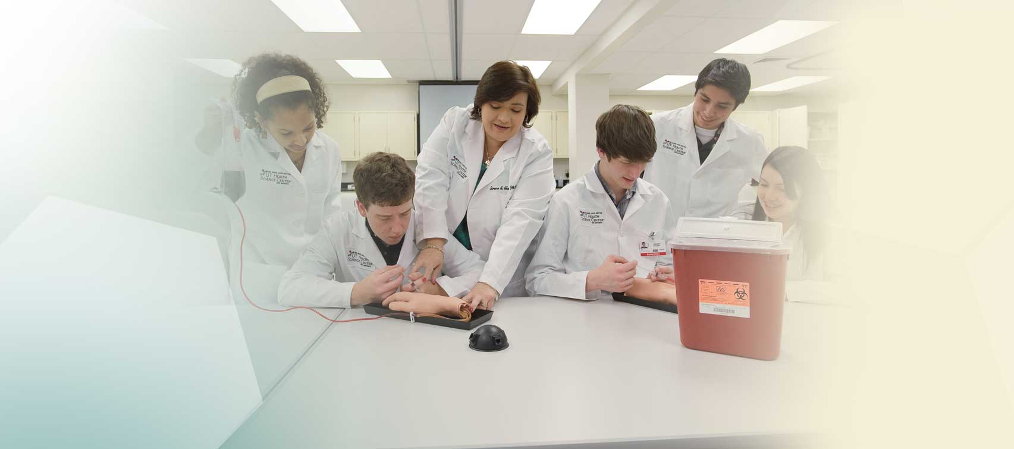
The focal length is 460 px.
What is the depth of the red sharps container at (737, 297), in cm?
87.2
